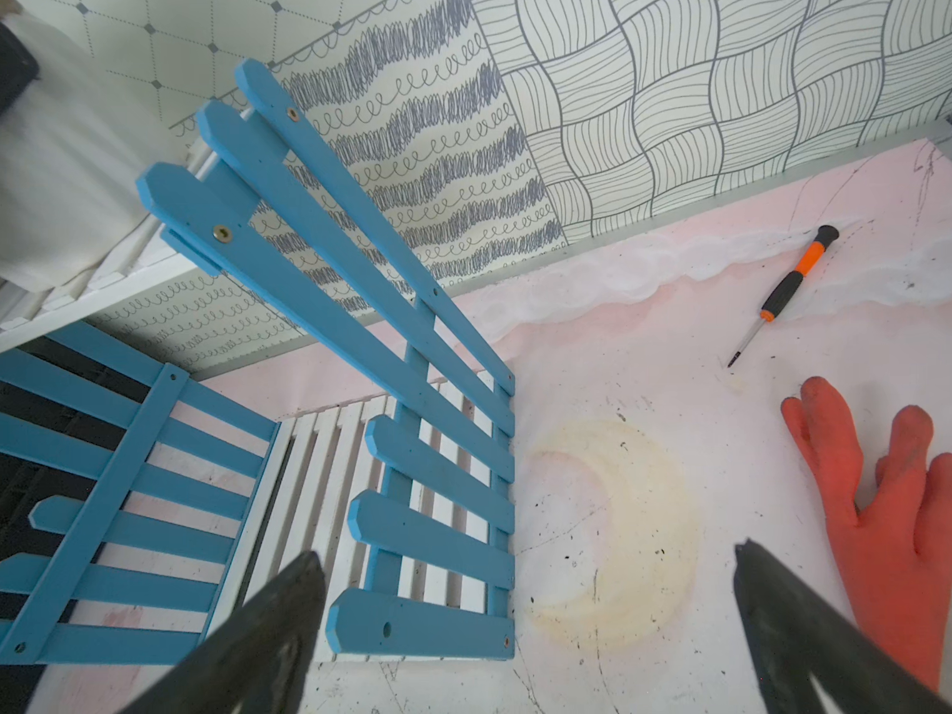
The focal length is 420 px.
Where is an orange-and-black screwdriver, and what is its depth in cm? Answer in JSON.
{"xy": [827, 234], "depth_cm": 34.9}
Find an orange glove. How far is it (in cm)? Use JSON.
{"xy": [894, 544], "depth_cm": 22.1}
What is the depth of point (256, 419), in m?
0.458
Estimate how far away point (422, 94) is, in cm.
37.0
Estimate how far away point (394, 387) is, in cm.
23.4
